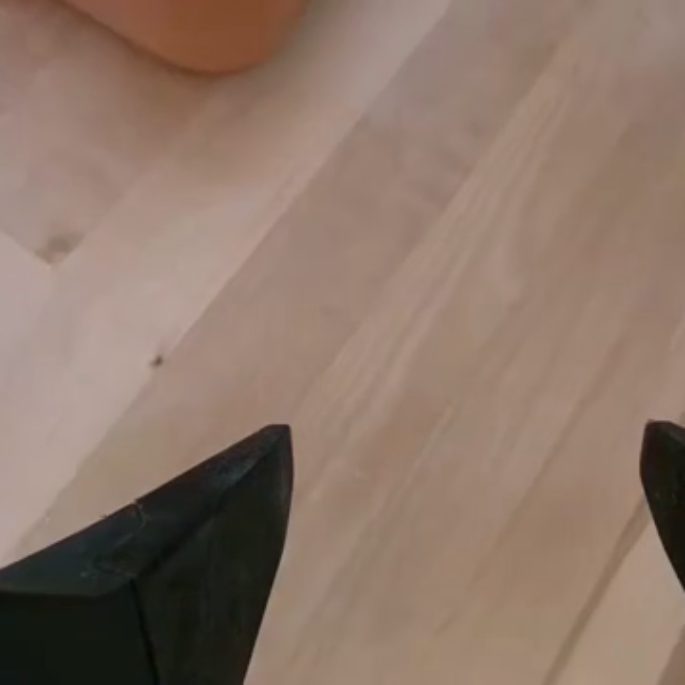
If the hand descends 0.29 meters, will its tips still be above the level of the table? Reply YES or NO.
NO
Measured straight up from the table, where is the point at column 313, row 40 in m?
~0.000 meters
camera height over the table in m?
~0.226 meters
